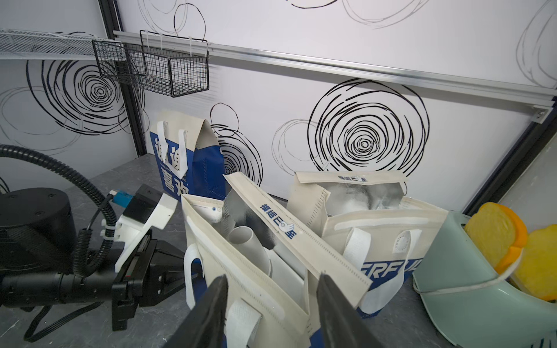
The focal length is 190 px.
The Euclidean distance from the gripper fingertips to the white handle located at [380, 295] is 30 centimeters.
